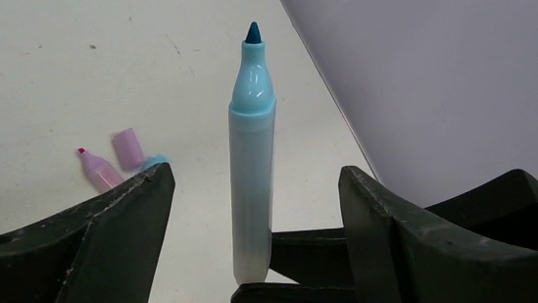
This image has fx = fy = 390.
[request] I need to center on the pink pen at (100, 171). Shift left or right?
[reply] left
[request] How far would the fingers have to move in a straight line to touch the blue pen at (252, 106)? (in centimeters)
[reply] 4 cm
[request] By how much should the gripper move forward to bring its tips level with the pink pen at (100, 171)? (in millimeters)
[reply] 126 mm
